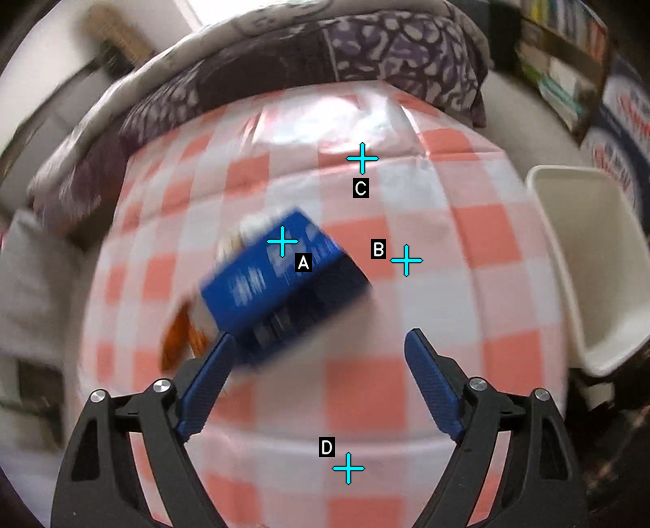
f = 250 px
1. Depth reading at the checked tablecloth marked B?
About 18.4 centimetres.
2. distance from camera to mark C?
That's 23.3 centimetres.
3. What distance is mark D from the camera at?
About 13.4 centimetres.
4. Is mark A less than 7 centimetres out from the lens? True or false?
False
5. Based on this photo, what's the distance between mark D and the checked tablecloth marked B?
About 16.1 centimetres apart.
